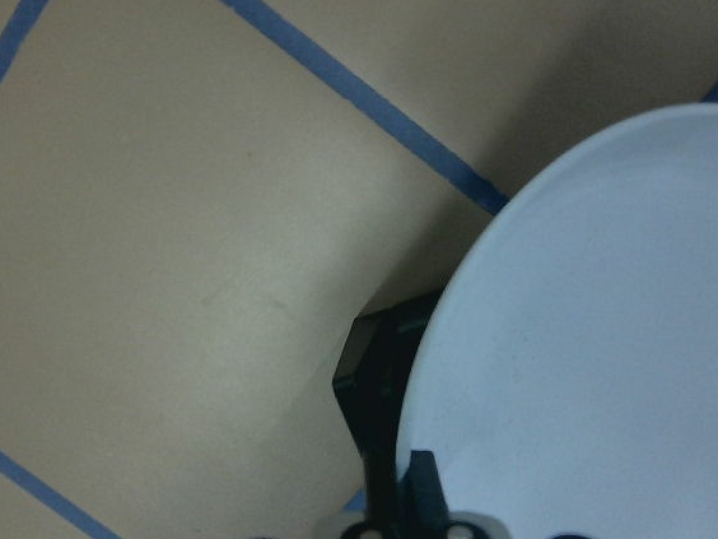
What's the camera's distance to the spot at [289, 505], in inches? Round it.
10
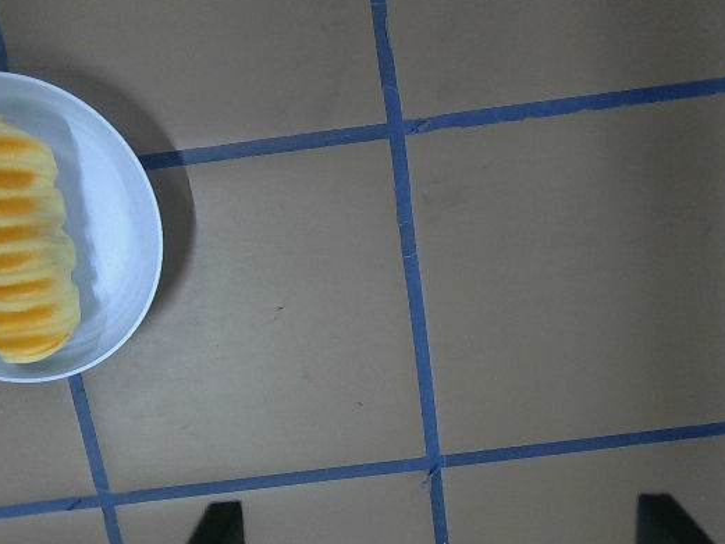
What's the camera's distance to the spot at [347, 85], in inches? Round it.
16
